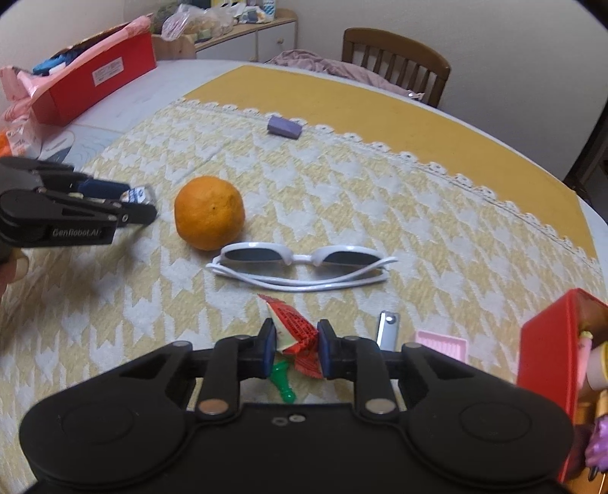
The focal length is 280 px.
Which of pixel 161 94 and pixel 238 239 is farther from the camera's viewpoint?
pixel 161 94

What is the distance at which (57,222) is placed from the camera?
11.7 cm

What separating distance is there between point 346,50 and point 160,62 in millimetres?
706

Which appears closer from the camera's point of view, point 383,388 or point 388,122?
point 383,388

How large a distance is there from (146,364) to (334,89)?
17.75 inches

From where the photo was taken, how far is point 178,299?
0.190 meters

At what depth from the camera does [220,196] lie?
0.182 m

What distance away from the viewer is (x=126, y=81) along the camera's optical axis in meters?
0.461

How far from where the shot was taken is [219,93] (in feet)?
1.244

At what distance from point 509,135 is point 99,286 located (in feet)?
4.280

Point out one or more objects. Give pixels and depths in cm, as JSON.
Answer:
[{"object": "green stick", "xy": [282, 384], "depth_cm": 15.4}, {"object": "long red box", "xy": [91, 82], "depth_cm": 37.6}, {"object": "red crumpled wrapper", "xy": [294, 328], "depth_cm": 14.8}, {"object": "nail clipper", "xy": [387, 328], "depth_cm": 17.5}]

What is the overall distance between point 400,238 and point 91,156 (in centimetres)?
40.5

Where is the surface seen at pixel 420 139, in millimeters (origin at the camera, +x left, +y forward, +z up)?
(-159, 320, 156)

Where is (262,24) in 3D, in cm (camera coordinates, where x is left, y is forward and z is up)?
(12.1, 70.9, 80.0)

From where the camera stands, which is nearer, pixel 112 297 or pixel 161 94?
pixel 112 297

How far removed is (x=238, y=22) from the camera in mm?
717

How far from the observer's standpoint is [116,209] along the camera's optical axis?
0.567 ft

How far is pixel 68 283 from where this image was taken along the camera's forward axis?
190 millimetres
